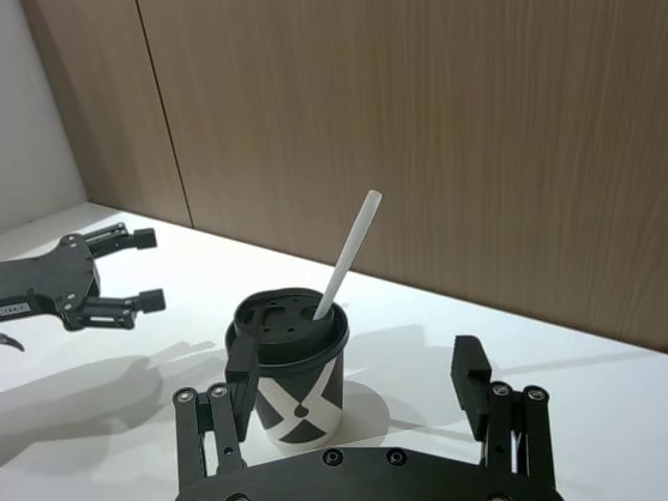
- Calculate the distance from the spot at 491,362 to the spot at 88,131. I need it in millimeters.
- distance from the spot at 491,362 to the spot at 88,131 is roughly 813 millimeters
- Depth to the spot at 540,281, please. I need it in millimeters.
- Measured from the camera, the spot at 540,281 is 433 millimeters away.
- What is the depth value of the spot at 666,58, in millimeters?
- From the viewpoint of this photo, the spot at 666,58 is 299 millimeters away.
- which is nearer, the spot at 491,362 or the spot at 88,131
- From the camera's viewpoint, the closer of the spot at 491,362 and the spot at 88,131 is the spot at 491,362.
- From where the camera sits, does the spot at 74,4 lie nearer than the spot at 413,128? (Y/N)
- N
